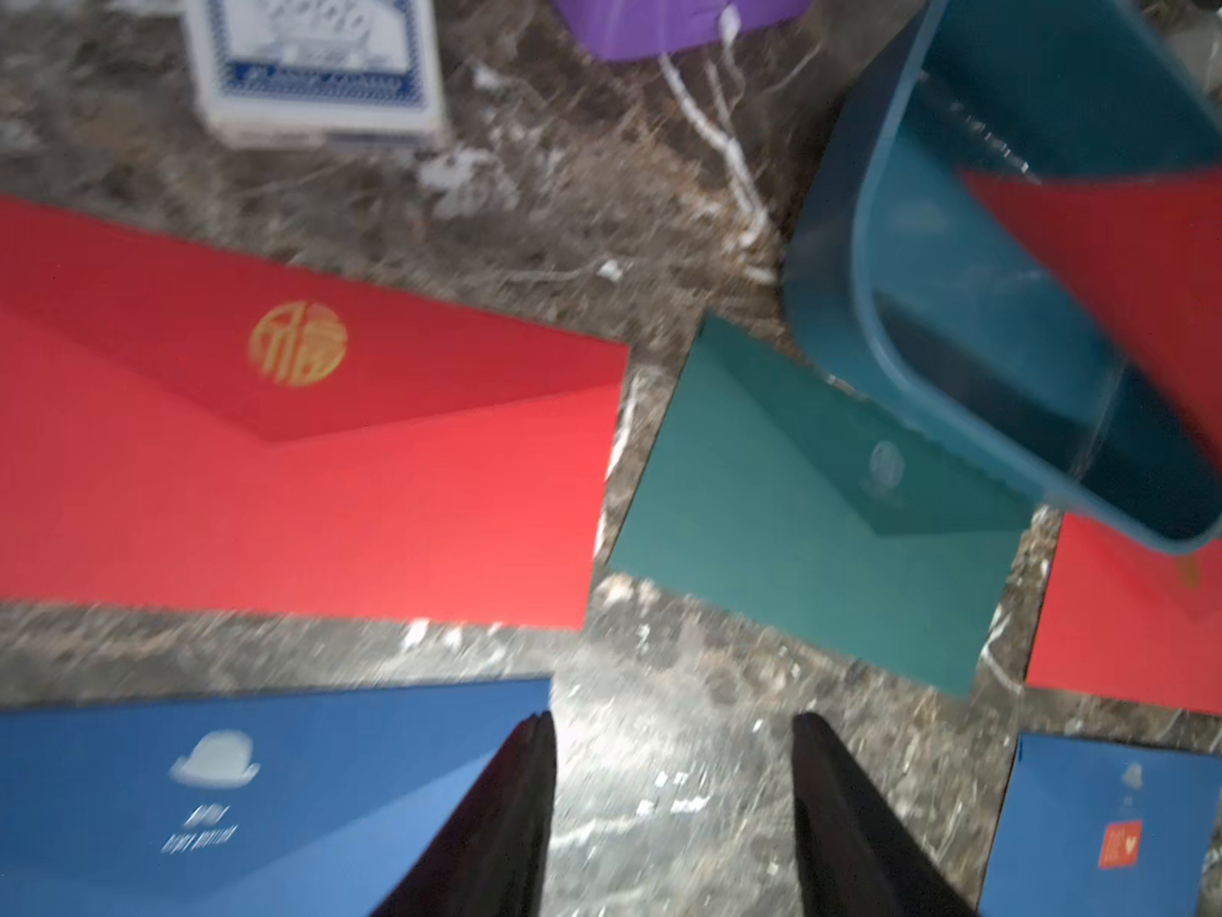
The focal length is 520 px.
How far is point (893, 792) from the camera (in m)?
0.273
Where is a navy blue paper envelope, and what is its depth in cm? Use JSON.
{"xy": [229, 807], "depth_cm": 17.5}
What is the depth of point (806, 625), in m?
0.248
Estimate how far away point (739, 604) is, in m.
0.235
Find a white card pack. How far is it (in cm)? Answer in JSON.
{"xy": [305, 71], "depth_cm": 15.4}
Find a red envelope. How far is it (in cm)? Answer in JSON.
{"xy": [229, 431], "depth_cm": 17.0}
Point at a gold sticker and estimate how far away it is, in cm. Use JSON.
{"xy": [301, 335], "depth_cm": 17.2}
